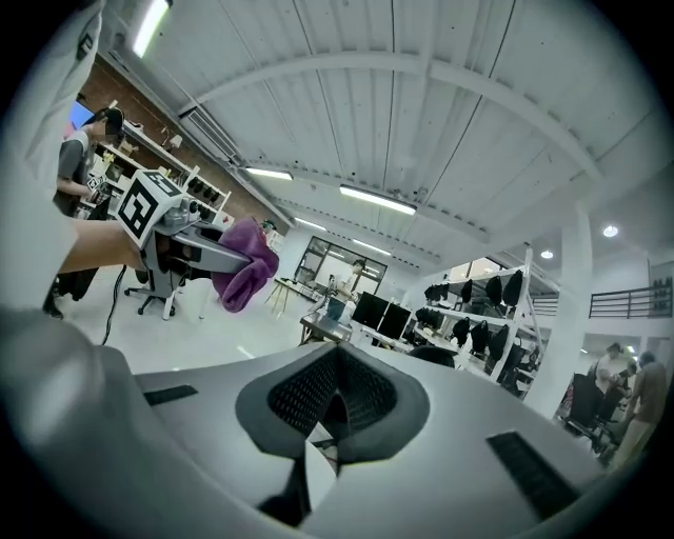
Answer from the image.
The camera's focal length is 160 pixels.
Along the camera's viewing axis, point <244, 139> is 242.3 cm out.
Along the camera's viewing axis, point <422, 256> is 392.1 cm out.
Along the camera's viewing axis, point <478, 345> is 97.0 cm out.
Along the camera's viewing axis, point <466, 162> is 124.8 cm out.
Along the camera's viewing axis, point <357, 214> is 374.8 cm out.
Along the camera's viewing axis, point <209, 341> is 138.7 cm out.
